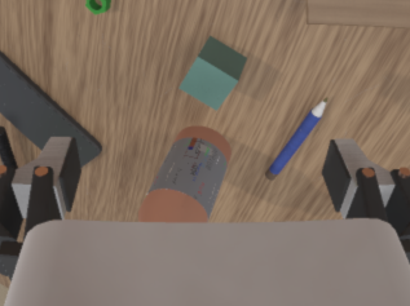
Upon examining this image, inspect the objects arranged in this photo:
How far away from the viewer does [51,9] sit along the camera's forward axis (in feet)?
0.971

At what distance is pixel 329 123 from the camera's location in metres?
0.299

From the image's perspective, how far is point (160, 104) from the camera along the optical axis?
13.05 inches

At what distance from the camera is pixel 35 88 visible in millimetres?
352

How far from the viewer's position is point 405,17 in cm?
19.9

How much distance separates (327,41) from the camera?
256 millimetres

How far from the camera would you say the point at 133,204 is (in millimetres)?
436

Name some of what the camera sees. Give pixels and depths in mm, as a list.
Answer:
- block (213, 72): 261 mm
- bottle (188, 178): 294 mm
- nut (95, 6): 280 mm
- phone (30, 106): 366 mm
- pen (297, 140): 306 mm
